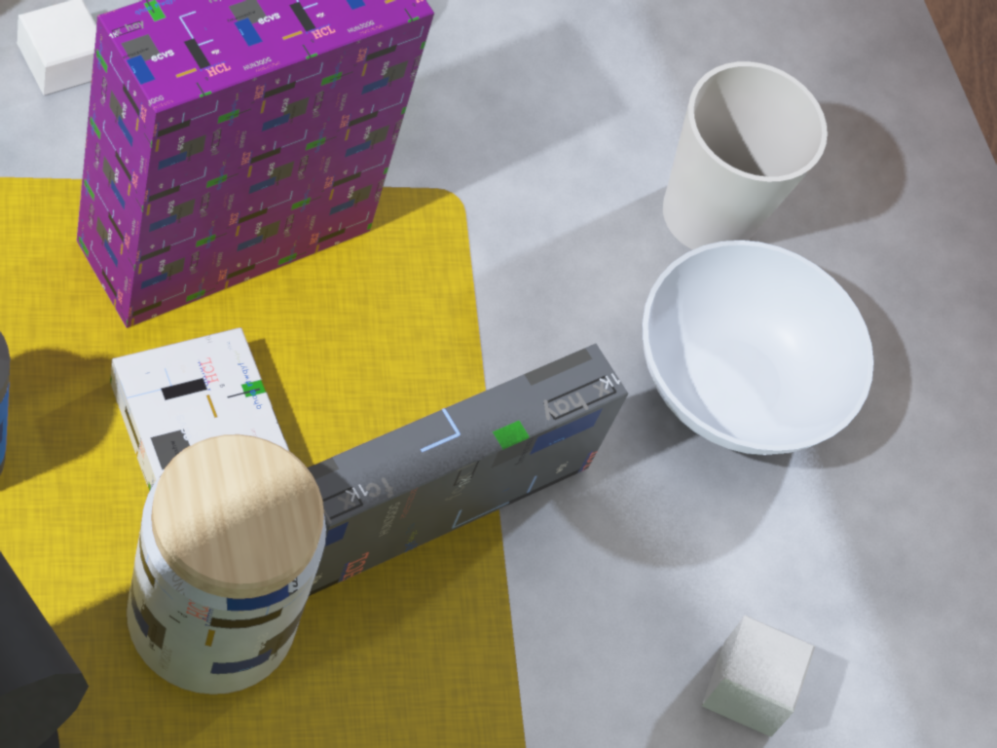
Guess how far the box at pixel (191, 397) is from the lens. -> 125 centimeters, roughly.
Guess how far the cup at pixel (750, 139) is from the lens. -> 139 centimeters, roughly.
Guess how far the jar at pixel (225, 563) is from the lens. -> 109 centimeters, roughly.
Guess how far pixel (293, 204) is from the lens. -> 127 centimeters, roughly.
